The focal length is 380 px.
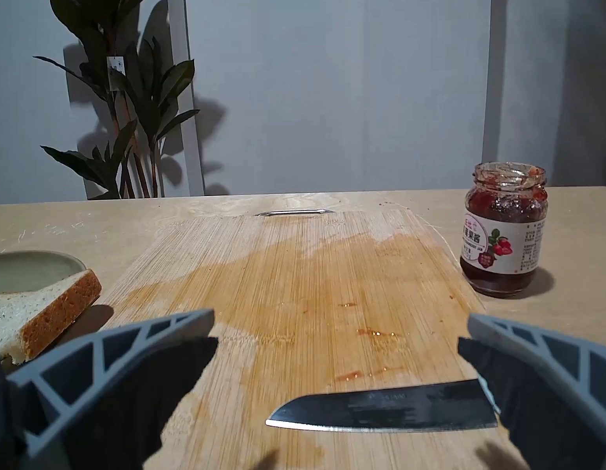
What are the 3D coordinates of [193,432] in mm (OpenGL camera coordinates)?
(-46, -82, -159)

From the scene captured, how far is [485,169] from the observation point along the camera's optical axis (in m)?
0.26

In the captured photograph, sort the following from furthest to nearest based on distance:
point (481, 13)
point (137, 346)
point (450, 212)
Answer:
point (481, 13) → point (450, 212) → point (137, 346)

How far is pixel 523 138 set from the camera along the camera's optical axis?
1.71m

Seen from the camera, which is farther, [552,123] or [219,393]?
[552,123]

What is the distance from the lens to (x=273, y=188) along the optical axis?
1877mm

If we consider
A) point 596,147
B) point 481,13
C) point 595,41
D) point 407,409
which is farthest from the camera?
point 596,147

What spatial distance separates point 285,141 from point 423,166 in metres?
0.65

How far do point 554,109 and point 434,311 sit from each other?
1.93 metres

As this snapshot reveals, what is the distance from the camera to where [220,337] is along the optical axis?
0.22 metres

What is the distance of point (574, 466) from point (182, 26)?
1.87 m

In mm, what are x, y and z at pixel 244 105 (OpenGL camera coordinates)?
(-279, 593, -1743)

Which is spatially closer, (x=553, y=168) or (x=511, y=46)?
(x=511, y=46)

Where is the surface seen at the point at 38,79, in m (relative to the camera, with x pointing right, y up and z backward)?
(-1.307, 0.743, -1.735)

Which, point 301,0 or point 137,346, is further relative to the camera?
point 301,0

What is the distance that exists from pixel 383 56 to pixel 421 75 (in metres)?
0.18

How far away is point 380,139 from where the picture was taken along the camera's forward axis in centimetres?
157.7

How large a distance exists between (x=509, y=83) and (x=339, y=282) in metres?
1.81

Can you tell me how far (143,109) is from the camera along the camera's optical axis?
149.5cm

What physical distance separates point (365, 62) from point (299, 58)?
0.34 m

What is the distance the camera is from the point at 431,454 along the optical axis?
13.9cm

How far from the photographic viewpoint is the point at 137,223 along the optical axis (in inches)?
17.90

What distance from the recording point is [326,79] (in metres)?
1.67
